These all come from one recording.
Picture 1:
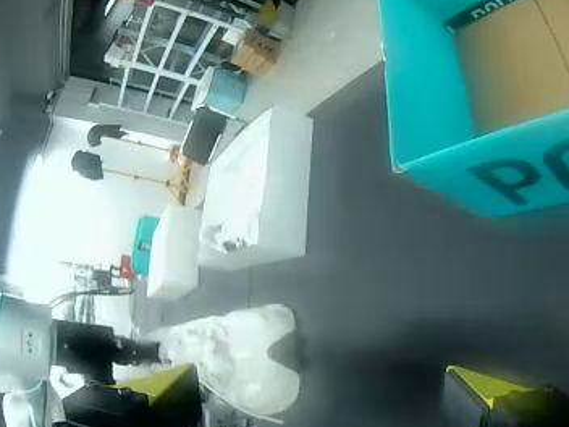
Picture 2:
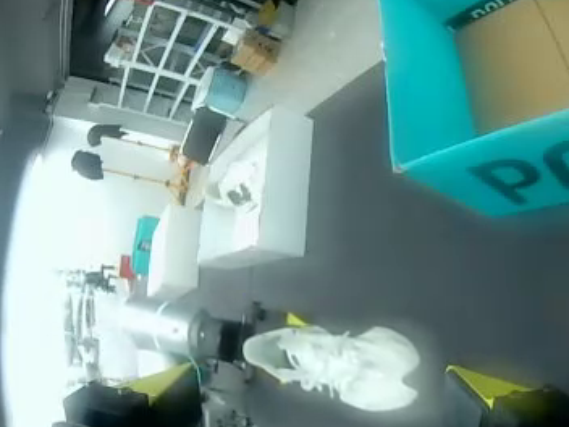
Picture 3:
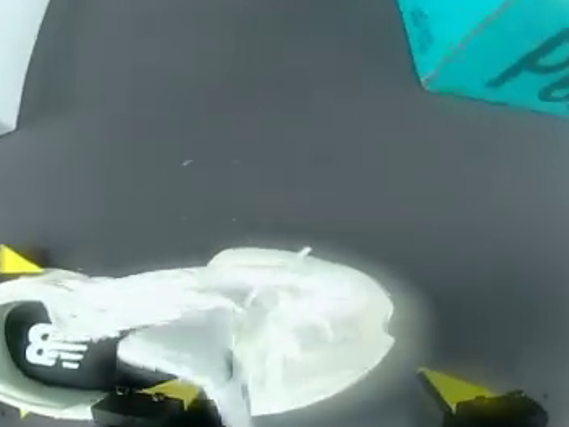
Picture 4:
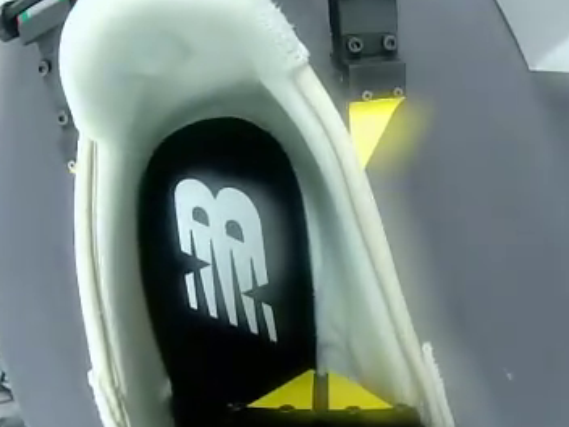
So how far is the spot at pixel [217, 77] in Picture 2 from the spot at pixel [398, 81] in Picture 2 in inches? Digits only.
146.3
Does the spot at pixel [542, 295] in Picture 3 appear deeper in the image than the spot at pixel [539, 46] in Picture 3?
yes
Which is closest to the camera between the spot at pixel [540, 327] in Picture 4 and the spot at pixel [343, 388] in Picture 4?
spot at pixel [343, 388] in Picture 4
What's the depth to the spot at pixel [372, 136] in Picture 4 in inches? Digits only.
4.7
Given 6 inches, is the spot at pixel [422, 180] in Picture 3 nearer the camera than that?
no
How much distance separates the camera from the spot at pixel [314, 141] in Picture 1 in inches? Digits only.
26.9
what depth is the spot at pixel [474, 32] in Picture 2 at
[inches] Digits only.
14.3
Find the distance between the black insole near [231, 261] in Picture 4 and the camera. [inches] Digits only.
4.9
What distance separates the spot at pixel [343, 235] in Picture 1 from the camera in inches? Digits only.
21.3
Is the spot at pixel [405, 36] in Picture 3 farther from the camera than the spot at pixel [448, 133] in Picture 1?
no
